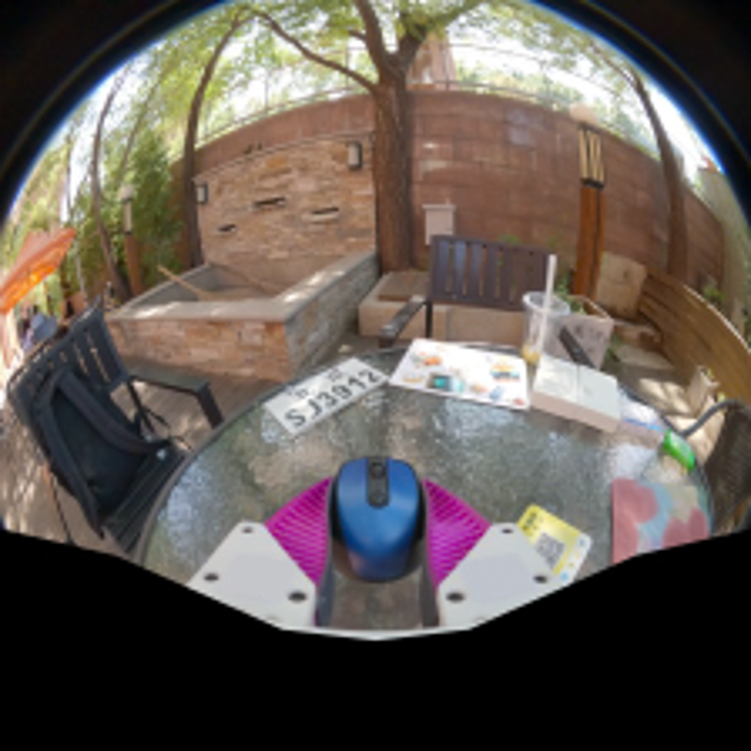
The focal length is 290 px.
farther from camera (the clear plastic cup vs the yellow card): The clear plastic cup.
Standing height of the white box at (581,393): 3 cm.
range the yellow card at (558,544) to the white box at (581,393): 24 cm.
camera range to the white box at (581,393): 35 cm.
